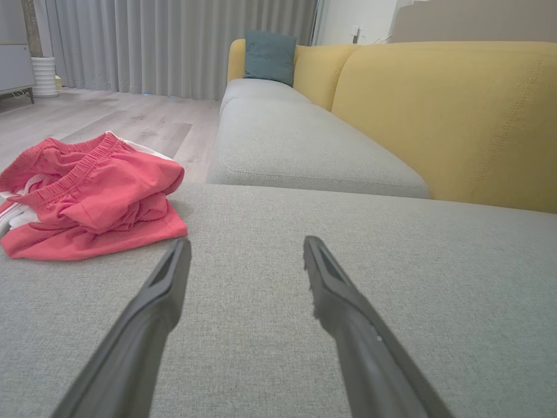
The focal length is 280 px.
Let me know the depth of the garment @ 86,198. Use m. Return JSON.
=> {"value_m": 0.280}
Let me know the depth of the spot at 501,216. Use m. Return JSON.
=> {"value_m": 0.513}
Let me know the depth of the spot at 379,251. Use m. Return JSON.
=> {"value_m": 0.342}
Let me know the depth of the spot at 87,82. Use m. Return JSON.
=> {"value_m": 3.228}
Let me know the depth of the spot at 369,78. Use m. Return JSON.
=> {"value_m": 1.244}
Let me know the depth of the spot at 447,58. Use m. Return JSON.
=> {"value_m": 0.835}
